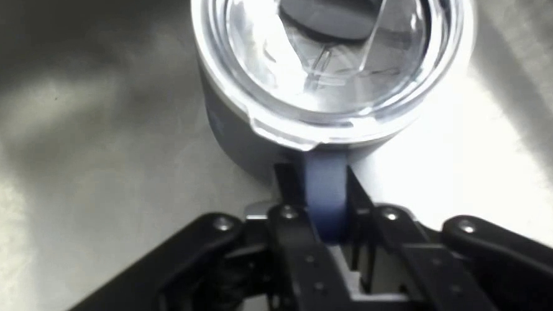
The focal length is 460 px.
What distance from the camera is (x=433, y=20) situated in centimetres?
14.9

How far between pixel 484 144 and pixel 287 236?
17.0 cm

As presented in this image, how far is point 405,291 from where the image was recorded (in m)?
0.104

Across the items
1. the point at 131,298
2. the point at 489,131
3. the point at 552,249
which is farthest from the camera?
the point at 489,131

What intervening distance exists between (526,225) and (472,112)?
62mm

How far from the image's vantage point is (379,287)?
125 mm

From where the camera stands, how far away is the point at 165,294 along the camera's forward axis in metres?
0.094

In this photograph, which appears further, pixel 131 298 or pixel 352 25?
pixel 352 25

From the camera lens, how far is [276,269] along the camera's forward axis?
4.54 inches

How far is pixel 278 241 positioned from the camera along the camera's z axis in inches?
4.47

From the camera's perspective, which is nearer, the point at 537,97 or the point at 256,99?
the point at 256,99

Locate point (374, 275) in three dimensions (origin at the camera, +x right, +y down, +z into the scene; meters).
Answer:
(0.027, 0.033, 0.129)

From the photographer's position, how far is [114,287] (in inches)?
3.73

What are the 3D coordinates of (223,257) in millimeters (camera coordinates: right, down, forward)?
(-13, 25, 112)

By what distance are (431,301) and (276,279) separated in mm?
39

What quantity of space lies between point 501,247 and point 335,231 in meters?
0.047

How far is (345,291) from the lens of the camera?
0.092m

